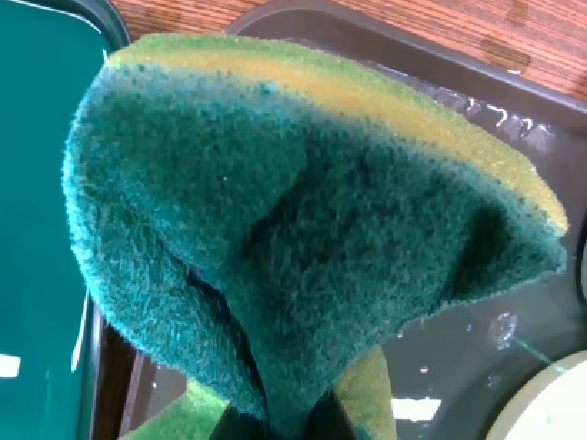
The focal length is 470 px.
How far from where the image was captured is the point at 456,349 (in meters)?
0.285

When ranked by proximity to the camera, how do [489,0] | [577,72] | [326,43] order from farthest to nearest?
[577,72]
[489,0]
[326,43]

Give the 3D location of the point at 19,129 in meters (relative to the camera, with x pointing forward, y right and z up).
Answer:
(0.180, -0.107, 0.035)

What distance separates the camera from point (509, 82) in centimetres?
22.7

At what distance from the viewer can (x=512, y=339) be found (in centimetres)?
29.6

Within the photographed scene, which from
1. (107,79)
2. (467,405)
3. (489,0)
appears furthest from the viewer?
(467,405)

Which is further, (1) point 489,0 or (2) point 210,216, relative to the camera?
(1) point 489,0

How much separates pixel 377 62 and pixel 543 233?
0.541 ft

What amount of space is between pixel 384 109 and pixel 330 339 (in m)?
0.036

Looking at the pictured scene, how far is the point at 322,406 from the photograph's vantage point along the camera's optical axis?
76mm

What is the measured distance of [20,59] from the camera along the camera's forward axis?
17.3 cm

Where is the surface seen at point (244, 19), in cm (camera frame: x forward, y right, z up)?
(18.5, -1.9, 7.9)

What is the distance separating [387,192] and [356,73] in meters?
0.019

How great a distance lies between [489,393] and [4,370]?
28.4 cm

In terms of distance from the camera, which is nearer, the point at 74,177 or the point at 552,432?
the point at 74,177

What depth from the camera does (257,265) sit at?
0.070 meters

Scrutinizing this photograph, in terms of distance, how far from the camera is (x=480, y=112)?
239 millimetres

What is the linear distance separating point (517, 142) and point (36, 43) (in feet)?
0.759

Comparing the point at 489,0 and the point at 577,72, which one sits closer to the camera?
the point at 489,0

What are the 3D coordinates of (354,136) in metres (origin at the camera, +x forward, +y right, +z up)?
(0.062, 0.008, 0.011)

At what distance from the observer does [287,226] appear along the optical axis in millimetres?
68

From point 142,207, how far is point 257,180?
17mm

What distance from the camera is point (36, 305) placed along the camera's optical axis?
201mm
